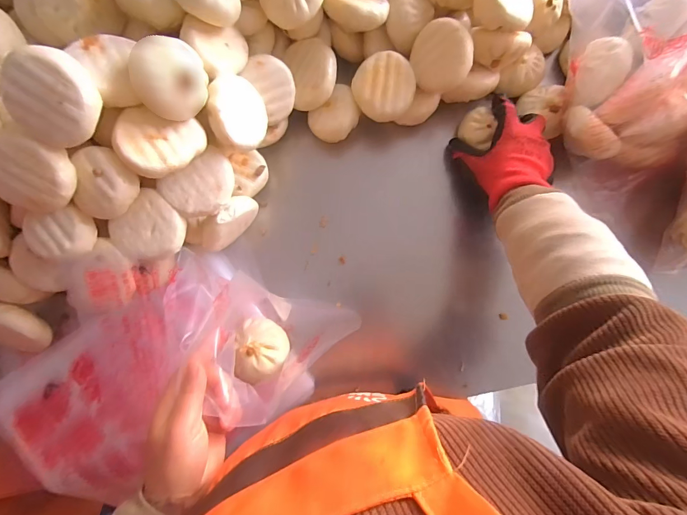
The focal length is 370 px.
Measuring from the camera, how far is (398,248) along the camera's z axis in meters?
0.61

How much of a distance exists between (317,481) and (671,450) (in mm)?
182

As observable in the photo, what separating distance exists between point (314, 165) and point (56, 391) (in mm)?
469

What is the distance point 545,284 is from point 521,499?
19.8 centimetres

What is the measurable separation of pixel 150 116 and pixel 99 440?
1.352 ft

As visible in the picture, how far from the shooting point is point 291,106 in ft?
1.54

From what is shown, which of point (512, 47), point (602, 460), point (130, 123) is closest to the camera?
point (602, 460)

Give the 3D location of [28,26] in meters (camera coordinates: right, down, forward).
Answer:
(-0.345, -0.254, 0.392)

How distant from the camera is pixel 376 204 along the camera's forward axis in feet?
1.97

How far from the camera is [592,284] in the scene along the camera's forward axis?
0.976 ft

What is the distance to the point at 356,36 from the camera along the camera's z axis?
484 mm

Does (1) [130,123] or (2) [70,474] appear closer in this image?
(1) [130,123]

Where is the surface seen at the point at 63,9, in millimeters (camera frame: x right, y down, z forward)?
(-284, -251, 363)

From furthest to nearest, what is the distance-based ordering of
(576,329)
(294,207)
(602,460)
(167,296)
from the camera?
(294,207)
(167,296)
(576,329)
(602,460)

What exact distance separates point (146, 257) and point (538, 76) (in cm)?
54.8

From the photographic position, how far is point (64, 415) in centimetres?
47.2

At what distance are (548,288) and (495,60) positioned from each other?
0.30 meters

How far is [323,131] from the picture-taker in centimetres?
48.3

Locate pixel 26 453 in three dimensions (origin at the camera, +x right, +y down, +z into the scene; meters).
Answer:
(-0.415, 0.256, 0.472)

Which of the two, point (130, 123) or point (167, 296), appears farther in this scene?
point (167, 296)

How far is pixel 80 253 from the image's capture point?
1.278 ft

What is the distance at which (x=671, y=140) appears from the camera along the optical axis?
452 mm

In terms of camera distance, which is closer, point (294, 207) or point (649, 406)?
point (649, 406)
